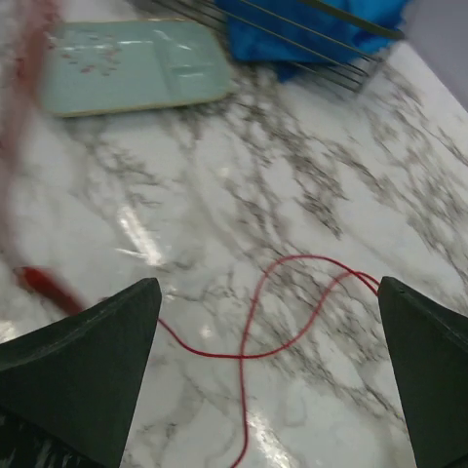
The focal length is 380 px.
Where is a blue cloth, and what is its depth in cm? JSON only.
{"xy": [252, 43], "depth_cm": 48.9}
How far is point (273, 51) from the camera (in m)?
0.489
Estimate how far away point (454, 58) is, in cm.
59.0
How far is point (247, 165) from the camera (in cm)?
46.2
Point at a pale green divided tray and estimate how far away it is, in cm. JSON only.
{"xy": [123, 65], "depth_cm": 46.4}
